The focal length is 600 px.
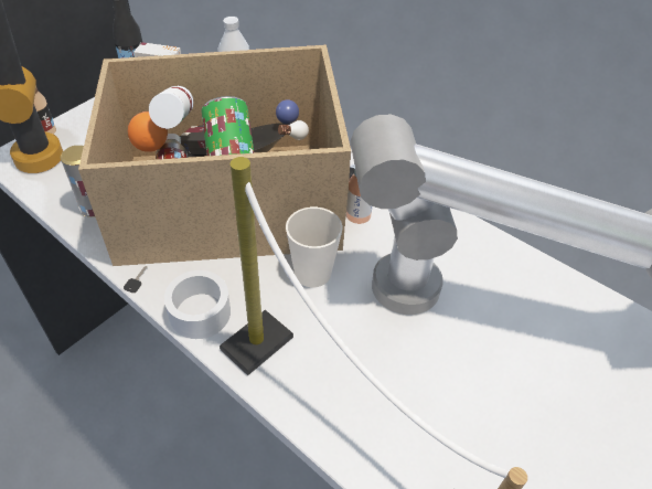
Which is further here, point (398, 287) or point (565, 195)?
point (398, 287)

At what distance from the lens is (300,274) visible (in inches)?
38.53

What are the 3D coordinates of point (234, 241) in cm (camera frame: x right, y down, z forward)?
(-15.4, -0.6, 100.5)

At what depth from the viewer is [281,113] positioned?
3.523 ft

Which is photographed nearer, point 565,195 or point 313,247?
point 565,195

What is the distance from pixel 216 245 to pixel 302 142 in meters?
0.34

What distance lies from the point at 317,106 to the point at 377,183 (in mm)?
462

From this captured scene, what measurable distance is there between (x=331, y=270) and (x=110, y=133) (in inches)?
17.80

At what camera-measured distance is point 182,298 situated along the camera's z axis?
0.96m

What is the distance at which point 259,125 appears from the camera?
119.0 centimetres

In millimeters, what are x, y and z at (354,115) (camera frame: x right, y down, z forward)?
(134, -616, 2908)

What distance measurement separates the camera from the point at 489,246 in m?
1.07

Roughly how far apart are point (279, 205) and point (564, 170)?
6.710ft

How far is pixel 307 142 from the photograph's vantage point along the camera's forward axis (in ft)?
4.06

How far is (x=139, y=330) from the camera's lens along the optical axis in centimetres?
204.5

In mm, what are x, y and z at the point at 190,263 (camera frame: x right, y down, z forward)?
(-234, 32, 1025)

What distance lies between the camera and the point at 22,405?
183.7 cm

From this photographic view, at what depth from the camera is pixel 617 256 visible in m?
0.79

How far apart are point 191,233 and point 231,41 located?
17.78 inches

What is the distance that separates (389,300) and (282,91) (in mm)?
457
